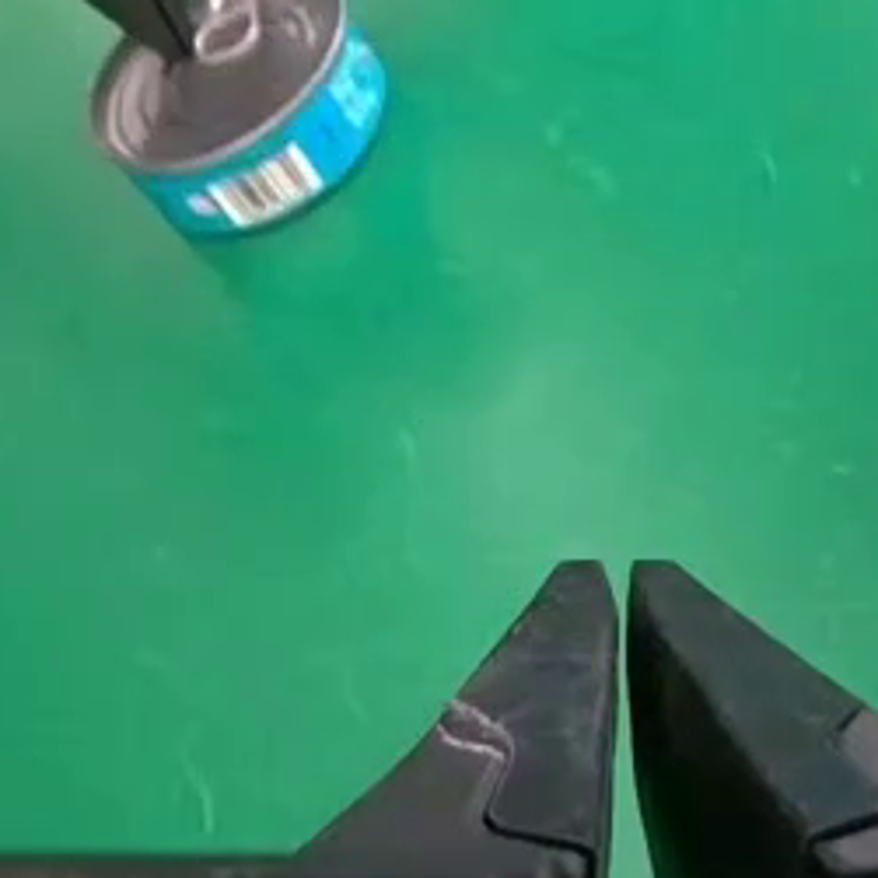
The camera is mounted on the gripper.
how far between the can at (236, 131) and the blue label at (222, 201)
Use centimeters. 2.1cm
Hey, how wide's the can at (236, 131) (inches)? Close to 3.1in.
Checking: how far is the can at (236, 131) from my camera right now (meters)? It's roughly 0.318m from the lens.
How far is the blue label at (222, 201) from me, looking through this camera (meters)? The camera is 0.327m from the blue label at (222, 201).
